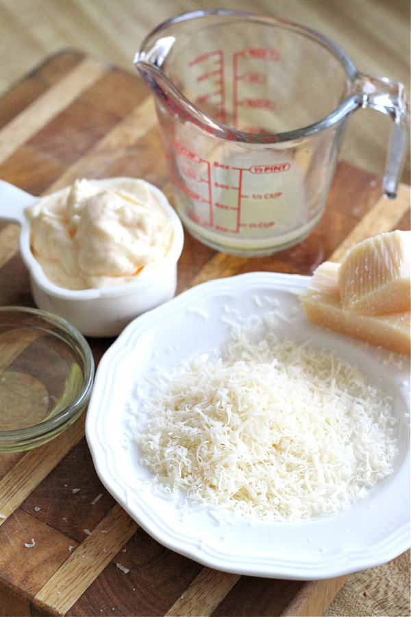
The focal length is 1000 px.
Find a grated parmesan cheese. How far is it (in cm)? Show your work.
Pixel: (266, 428)
Opposite edges: (140, 419), (393, 440)
Size in pixels = sqrt((393 - 140)**2 + (440 - 419)**2) = 254 px
True size ~ 13.0 cm
Depth = focal length * true size / size in pixels = 1000 * 13.0 / 254 = 51.2 cm
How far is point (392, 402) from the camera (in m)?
0.539
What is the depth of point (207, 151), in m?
0.575
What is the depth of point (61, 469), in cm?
53.1
